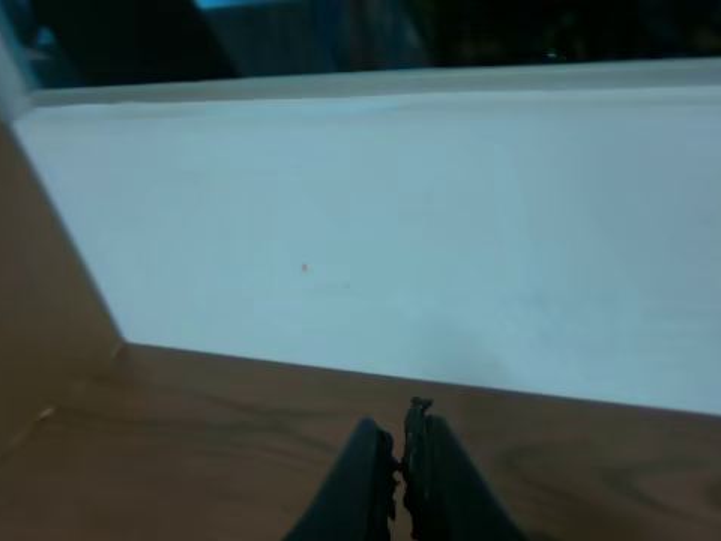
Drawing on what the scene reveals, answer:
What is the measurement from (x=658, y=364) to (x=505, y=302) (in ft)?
0.594

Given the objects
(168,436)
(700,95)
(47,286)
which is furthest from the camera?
(47,286)

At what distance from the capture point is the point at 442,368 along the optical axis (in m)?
0.613

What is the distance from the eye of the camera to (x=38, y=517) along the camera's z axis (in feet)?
1.819

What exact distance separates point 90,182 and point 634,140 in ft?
2.019

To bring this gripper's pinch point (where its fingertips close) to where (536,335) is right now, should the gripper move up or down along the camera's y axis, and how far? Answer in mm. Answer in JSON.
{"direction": "down", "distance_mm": 40}

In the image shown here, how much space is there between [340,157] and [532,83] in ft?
0.645

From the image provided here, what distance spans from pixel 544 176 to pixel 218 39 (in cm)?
37.4

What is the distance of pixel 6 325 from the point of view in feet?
2.081

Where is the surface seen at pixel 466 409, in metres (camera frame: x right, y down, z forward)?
(0.130, 0.169, 0.585)

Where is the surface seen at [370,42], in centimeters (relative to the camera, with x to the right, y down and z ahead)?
(1.1, -23.2, 49.7)

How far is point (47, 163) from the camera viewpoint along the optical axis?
63.8cm

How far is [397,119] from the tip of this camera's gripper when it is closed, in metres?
0.405

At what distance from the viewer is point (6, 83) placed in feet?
1.984

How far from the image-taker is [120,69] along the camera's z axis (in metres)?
0.589

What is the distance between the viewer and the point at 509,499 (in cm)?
48.1

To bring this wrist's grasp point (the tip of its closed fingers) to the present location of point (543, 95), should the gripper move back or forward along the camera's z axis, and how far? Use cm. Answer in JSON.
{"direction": "forward", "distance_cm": 30.9}

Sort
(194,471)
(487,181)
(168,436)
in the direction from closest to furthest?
(487,181) → (194,471) → (168,436)

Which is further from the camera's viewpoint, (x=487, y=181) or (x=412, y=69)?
(x=412, y=69)

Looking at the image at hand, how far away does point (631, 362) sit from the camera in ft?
1.697

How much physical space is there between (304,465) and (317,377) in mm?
137

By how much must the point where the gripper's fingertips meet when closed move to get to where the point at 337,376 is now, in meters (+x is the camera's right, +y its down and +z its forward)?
(-0.037, 0.110, 0.572)

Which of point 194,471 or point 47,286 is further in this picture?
point 47,286

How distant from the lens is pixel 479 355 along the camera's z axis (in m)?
0.581

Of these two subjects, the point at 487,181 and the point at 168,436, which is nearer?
the point at 487,181

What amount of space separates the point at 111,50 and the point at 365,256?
374 mm

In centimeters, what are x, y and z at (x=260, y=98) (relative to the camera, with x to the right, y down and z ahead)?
(-9.9, -17.3, 49.9)
